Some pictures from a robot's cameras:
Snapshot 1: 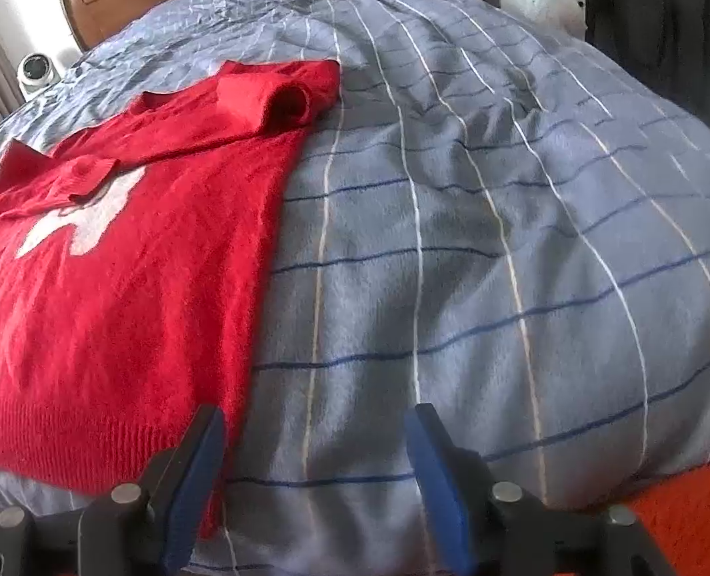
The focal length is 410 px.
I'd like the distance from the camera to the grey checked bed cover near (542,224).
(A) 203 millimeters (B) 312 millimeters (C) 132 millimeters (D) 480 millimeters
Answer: (A)
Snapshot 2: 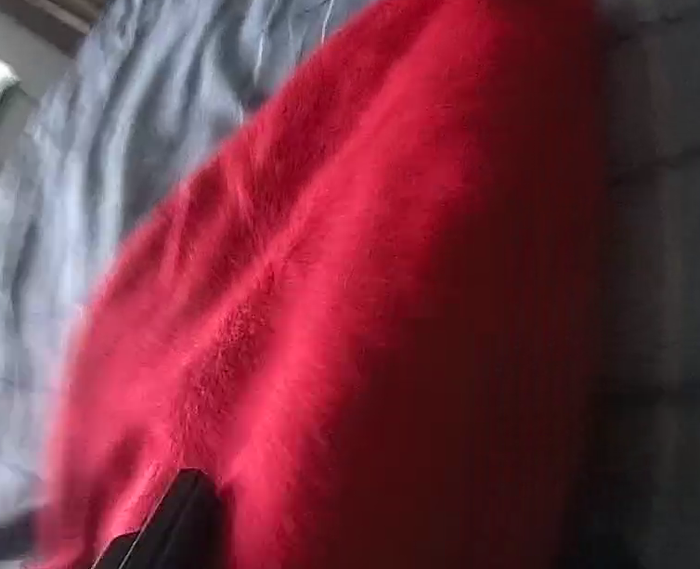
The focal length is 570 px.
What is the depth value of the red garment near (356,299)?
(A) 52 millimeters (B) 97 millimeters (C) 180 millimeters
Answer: (B)
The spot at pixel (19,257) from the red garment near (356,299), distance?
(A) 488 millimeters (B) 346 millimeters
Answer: (A)
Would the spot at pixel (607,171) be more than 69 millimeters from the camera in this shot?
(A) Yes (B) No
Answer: (A)
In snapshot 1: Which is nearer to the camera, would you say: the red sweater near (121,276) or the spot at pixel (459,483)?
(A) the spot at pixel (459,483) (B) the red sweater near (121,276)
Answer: (A)
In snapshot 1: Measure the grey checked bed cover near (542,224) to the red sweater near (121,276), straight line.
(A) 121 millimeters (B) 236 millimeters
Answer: (B)
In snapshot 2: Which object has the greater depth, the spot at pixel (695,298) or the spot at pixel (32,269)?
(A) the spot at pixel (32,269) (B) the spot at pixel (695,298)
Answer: (A)
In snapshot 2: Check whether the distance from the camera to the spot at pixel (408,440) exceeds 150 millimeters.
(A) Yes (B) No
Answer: (B)
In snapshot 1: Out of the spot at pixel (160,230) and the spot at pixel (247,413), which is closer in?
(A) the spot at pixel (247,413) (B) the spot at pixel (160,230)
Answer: (A)
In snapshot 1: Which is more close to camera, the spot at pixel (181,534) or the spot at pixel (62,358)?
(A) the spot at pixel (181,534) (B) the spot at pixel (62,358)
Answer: (A)
